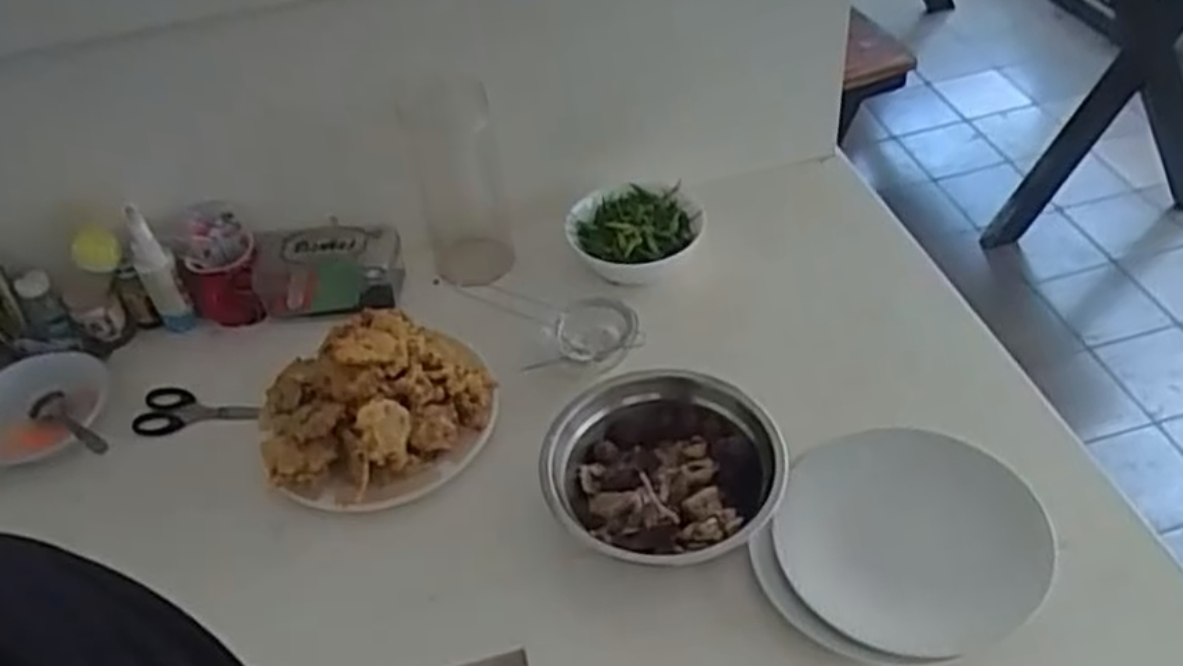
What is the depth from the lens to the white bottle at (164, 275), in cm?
100.8
